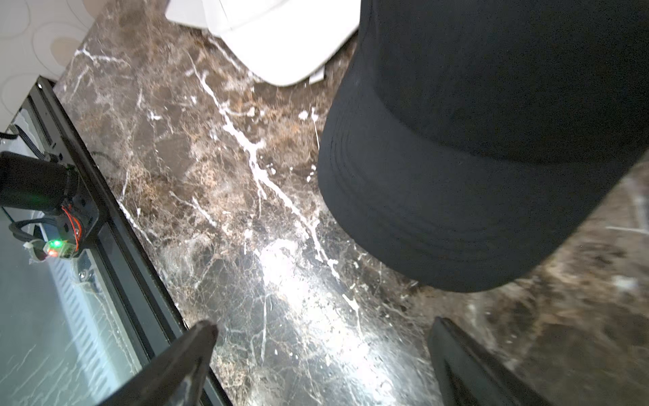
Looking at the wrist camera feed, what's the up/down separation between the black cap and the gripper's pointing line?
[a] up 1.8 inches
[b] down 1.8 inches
a

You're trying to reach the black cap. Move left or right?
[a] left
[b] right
b

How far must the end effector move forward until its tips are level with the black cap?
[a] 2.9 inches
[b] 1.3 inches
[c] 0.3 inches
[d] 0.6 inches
a

